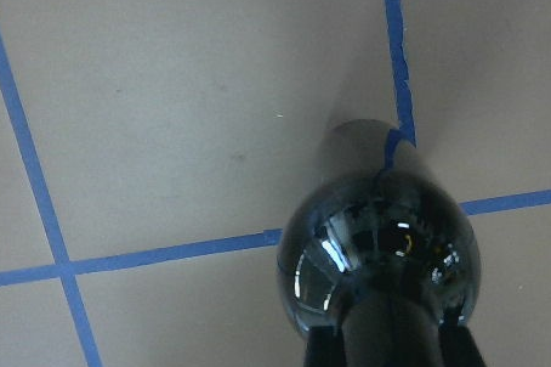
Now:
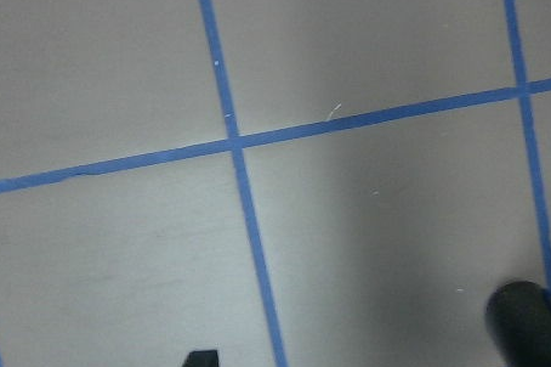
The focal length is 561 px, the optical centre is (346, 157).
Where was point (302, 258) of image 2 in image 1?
[60, 63]
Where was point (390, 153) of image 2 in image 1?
out of view
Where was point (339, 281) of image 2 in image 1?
[113, 98]
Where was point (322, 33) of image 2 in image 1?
out of view
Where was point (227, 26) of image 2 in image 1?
out of view
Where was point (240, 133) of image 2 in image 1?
out of view
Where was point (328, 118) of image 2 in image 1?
out of view
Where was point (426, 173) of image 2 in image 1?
out of view
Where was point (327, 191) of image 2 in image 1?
out of view
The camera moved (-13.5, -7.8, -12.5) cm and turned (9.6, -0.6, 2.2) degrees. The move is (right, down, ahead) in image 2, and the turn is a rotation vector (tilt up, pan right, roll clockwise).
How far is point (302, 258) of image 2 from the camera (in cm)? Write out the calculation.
Match in image 1: (60, 63)
Lens distortion: small
With the camera's turn undone = (60, 63) rotated by (-9.6, 0.6, -2.2) degrees = (69, 169)
Parallax in x = 69 - 302 = -233 px
Pixels from centre = 69 - 346 = -277 px
Depth = (focal length * move right - pixels from centre * move ahead) / parallax = (561 * (-13.5) - (-277) * (-12.5)) / (-233) = (-7573.5 - 3462.5) / (-233) = -11036 / (-233) = 47.4 cm
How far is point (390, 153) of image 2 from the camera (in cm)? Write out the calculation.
Match in image 1: out of view, so can't triangulate
Estimated depth: about 46.5 cm
